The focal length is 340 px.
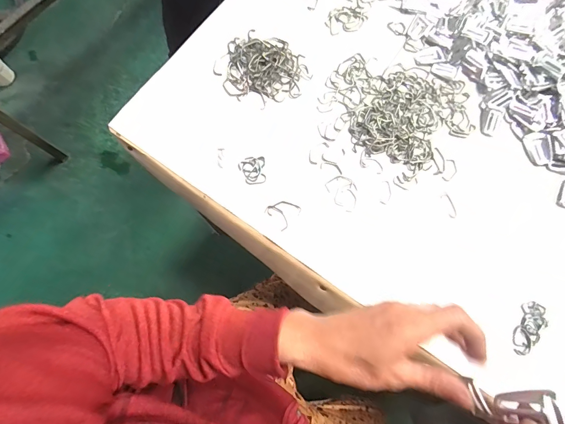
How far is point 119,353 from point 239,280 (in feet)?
3.113

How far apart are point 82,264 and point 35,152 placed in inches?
18.02

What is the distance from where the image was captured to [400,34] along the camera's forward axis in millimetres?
495

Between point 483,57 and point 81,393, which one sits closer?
point 81,393

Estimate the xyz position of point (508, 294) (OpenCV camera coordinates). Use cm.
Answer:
(28.6, 10.5, 42.6)

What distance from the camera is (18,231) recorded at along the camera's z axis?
3.960ft

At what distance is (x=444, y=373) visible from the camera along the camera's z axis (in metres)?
0.241

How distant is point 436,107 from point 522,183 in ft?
0.508

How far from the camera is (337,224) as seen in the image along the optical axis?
1.430ft

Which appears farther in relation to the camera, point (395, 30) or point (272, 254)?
point (395, 30)

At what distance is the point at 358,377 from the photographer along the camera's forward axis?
0.249 meters

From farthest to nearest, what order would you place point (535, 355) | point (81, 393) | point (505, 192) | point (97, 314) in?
point (505, 192) > point (535, 355) > point (97, 314) > point (81, 393)

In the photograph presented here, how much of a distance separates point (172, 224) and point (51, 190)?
0.440m

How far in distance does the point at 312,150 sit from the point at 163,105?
0.699ft

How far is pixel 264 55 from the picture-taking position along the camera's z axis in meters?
0.468

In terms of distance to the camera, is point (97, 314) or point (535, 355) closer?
point (97, 314)

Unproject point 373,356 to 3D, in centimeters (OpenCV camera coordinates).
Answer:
(6.6, 10.4, 24.2)

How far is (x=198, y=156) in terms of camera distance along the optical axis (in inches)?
17.65

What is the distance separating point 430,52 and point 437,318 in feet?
1.328

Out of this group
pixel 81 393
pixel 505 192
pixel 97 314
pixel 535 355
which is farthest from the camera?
pixel 505 192

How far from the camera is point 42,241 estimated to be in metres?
1.217

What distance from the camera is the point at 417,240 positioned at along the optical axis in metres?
0.430

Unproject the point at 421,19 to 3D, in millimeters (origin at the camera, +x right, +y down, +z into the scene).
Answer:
(204, -282, 493)
